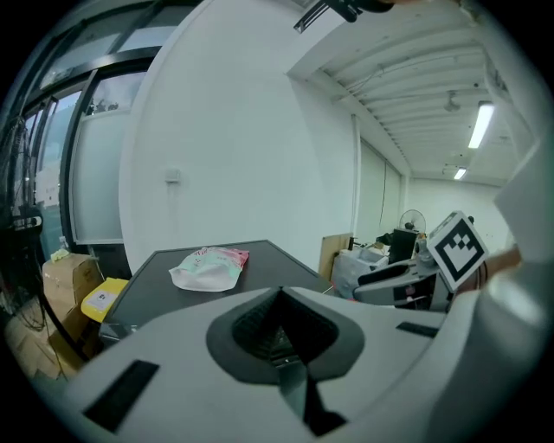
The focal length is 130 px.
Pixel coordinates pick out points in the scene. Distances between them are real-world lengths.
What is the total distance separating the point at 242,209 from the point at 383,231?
11.297 ft

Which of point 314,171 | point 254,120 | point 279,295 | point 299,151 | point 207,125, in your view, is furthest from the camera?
point 314,171

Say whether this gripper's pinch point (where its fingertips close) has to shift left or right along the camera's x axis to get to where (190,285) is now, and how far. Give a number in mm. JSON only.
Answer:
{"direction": "left", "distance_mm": 226}

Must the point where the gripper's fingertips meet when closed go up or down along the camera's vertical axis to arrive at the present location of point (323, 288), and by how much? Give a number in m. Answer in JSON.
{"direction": "down", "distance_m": 0.129}

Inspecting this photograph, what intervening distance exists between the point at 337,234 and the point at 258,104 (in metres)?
1.525

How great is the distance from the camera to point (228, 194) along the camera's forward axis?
0.846m

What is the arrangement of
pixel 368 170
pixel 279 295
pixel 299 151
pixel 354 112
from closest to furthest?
pixel 279 295 < pixel 299 151 < pixel 354 112 < pixel 368 170

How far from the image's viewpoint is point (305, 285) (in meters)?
0.342

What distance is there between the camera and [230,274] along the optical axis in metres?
0.303

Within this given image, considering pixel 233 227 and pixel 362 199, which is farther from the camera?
pixel 362 199

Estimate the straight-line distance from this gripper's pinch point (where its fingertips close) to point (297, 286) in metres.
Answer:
0.267

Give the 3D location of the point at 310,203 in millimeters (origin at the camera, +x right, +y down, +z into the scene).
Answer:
(322, -180, 1191)

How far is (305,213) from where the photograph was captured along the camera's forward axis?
3.872 ft

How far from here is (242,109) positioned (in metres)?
0.764

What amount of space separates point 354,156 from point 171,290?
2057 mm

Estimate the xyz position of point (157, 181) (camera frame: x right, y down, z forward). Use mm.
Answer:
(-725, -257, 620)

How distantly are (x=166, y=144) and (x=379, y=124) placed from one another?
2.854 meters

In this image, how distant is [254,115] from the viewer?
0.811 meters

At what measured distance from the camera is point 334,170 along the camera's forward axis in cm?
128.6

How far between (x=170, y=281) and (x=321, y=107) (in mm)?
1796

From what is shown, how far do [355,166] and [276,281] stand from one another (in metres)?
1.770

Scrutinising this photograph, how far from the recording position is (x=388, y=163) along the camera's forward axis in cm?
239.5

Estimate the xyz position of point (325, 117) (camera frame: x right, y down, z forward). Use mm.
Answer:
(527, -1139, 1126)

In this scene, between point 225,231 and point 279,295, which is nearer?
point 279,295

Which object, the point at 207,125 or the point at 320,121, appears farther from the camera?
the point at 320,121

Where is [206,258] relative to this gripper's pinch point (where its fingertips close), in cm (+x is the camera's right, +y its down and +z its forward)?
(-20.2, 4.5, 22.2)

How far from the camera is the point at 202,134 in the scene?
688mm
